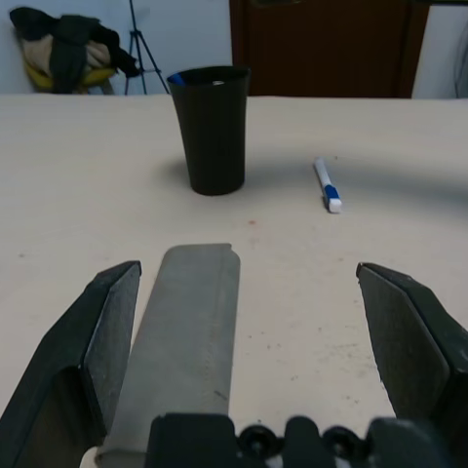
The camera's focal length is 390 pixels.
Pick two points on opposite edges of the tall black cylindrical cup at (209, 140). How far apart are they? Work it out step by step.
True size ≈ 13.0 cm
Opposite edges: (209, 67), (209, 194)
Size in pixels = 194 - 67 = 127 px
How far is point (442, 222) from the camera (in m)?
0.324
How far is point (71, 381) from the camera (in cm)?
7.6
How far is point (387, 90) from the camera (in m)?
1.948
